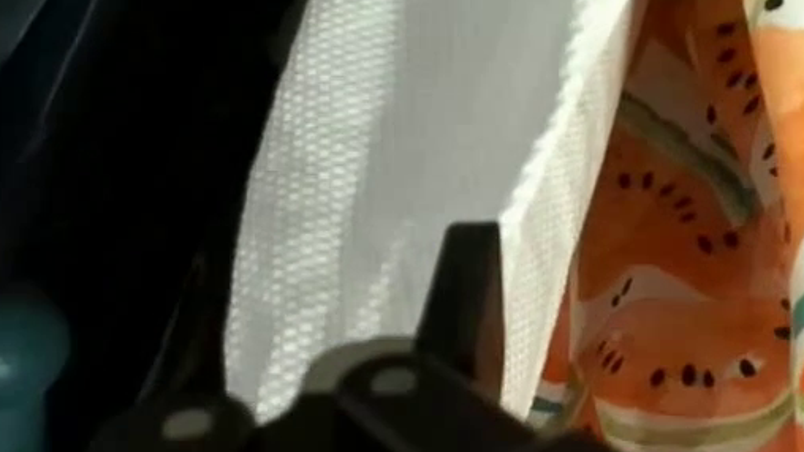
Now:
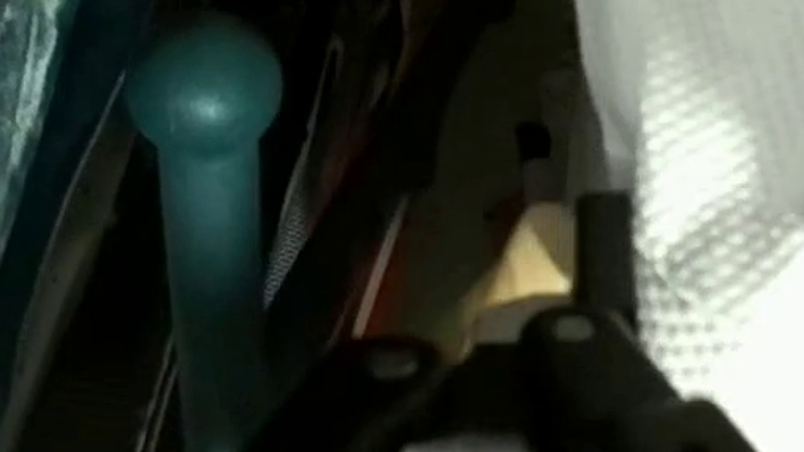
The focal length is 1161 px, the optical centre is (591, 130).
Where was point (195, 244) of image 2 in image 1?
out of view
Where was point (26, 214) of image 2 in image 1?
out of view
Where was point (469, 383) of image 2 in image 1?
on the gripper
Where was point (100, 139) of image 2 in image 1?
out of view
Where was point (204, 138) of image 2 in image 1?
out of view
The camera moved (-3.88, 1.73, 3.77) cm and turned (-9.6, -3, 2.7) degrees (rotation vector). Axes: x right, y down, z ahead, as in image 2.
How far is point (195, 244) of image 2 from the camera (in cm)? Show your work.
Match in image 1: out of view, so can't triangulate
Depth by eye ≈ 23.5 cm
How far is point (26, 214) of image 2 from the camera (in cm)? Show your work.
Match in image 1: out of view, so can't triangulate
Depth by eye ≈ 23.2 cm
